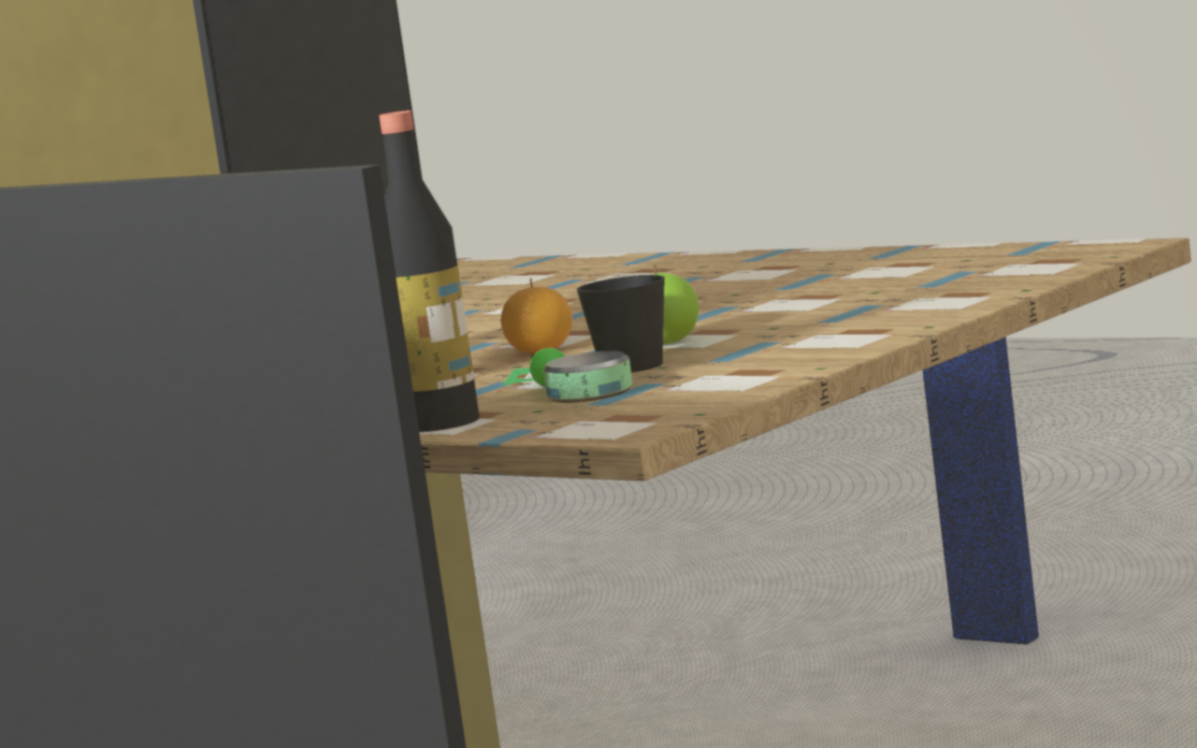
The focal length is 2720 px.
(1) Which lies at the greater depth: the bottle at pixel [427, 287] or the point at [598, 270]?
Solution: the point at [598, 270]
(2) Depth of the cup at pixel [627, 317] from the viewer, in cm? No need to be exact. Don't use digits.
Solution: two hundred seventy-three centimetres
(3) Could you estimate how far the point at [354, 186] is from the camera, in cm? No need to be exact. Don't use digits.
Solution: two hundred ten centimetres
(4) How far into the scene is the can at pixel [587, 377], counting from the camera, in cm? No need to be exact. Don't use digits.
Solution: two hundred sixty-two centimetres
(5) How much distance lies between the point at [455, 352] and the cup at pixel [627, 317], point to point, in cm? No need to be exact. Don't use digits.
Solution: twenty-three centimetres
